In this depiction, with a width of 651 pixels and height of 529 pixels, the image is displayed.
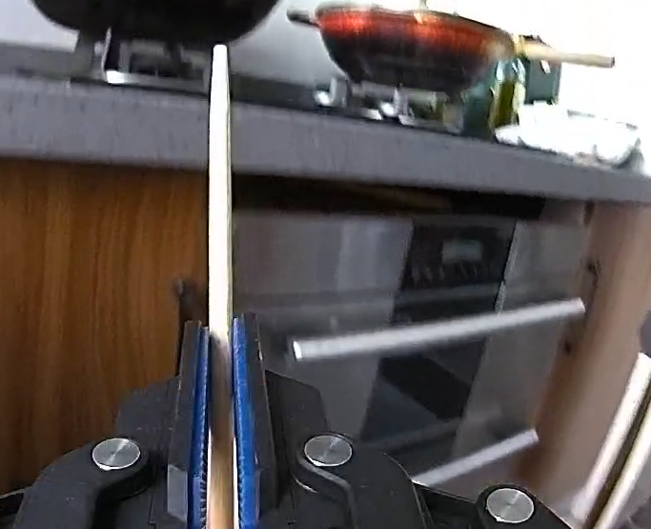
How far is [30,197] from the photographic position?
36.1 centimetres

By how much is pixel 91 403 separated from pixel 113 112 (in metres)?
0.238

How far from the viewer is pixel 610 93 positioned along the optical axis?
1186 millimetres

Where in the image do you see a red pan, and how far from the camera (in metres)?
[414, 36], 0.783 metres

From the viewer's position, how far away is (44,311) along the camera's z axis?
1.287ft

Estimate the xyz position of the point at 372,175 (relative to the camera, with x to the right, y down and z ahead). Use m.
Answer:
(0.040, -0.074, 0.495)

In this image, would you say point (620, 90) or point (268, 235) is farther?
point (620, 90)

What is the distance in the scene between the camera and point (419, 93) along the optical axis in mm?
880

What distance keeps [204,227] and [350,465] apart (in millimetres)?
386

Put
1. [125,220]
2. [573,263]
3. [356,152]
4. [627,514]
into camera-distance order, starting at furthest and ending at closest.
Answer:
[627,514] → [573,263] → [356,152] → [125,220]

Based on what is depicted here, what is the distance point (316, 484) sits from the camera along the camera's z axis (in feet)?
0.259

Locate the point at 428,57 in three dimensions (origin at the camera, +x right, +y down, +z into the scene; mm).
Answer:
(156, -292, 804)

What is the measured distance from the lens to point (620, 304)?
0.995m

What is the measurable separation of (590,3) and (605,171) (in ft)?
2.240

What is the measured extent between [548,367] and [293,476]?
88.5 cm

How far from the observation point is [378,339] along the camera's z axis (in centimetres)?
54.9

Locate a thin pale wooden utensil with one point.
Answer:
[218, 174]

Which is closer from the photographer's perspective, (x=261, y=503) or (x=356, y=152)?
(x=261, y=503)

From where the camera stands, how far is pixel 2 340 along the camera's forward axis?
0.380 meters
